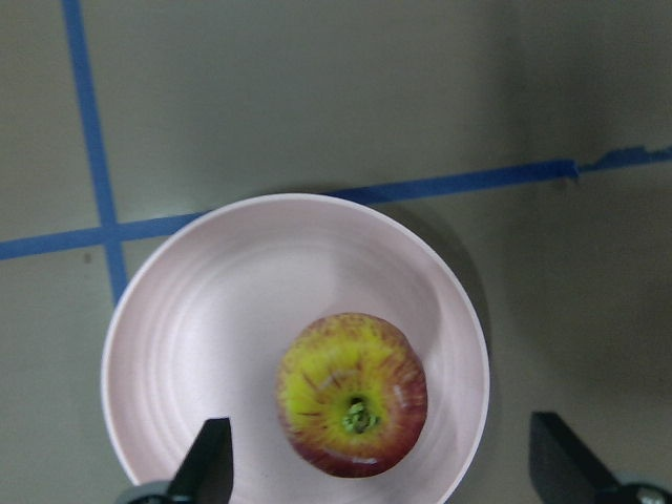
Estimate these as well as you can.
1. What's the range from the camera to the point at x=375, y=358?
About 0.204 m
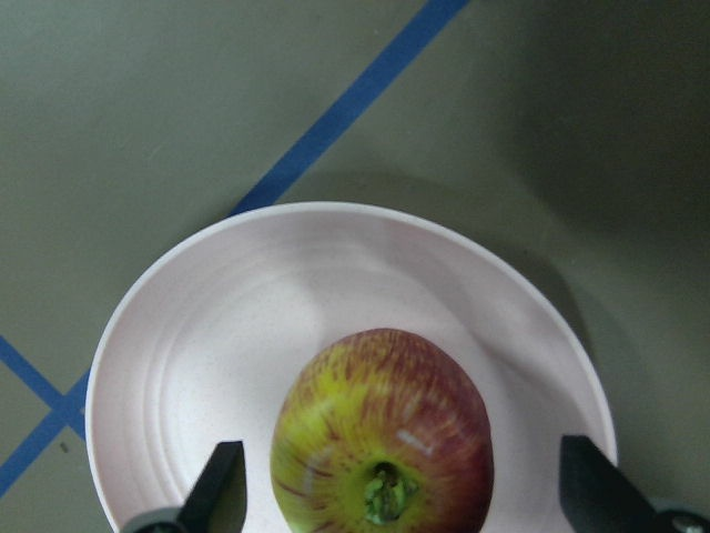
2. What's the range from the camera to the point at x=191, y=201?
About 0.204 m
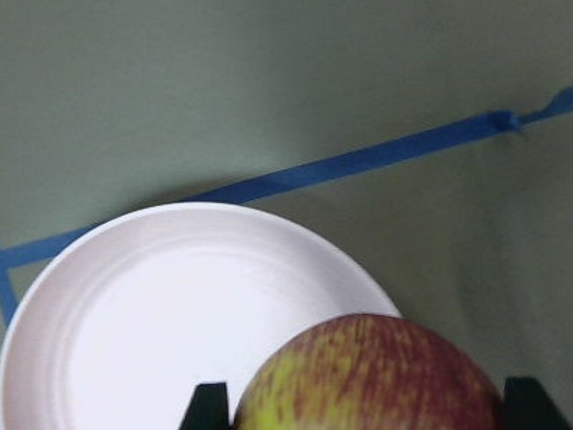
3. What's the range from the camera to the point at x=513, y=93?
About 0.276 m
